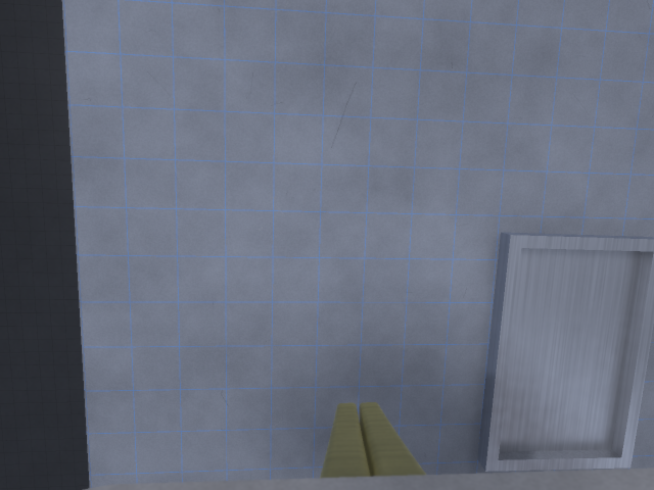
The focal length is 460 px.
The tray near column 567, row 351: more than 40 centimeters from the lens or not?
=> no
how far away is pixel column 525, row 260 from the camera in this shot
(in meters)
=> 0.242 meters
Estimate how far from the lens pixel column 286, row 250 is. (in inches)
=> 9.1 inches
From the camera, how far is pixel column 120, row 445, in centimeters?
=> 24.0 centimeters
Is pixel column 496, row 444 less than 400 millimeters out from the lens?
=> yes
